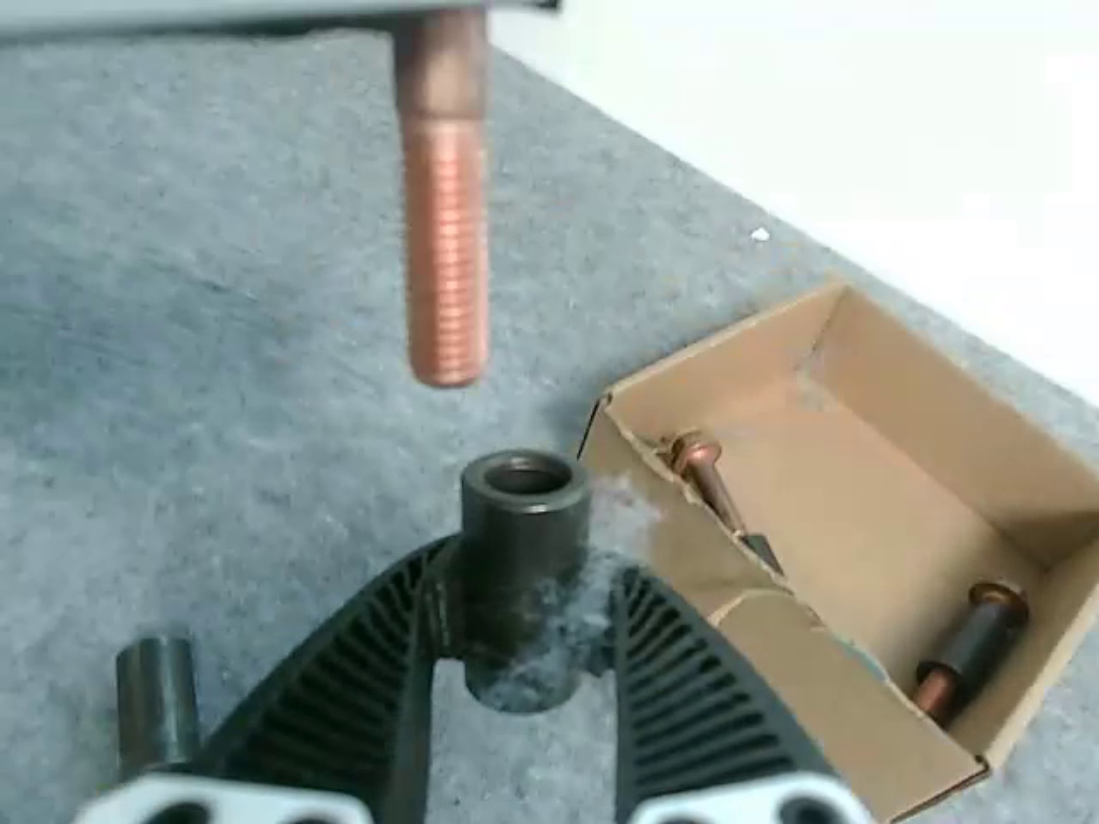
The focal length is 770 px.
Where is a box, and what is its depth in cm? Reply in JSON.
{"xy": [895, 484], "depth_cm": 33.9}
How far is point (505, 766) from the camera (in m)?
0.22
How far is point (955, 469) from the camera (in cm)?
33.9
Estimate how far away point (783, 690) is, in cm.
24.6
